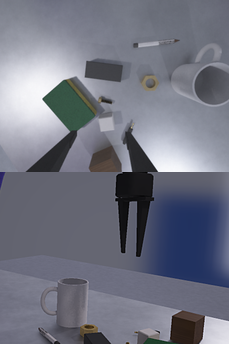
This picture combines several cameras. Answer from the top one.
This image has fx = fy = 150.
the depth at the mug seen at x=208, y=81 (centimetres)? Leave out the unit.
30.4
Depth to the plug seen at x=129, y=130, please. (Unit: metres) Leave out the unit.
0.337
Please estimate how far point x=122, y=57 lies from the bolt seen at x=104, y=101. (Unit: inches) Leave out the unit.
4.1
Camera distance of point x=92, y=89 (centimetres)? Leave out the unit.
33.7
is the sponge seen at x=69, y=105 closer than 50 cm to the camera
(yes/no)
yes
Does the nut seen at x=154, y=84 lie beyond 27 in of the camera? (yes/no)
no
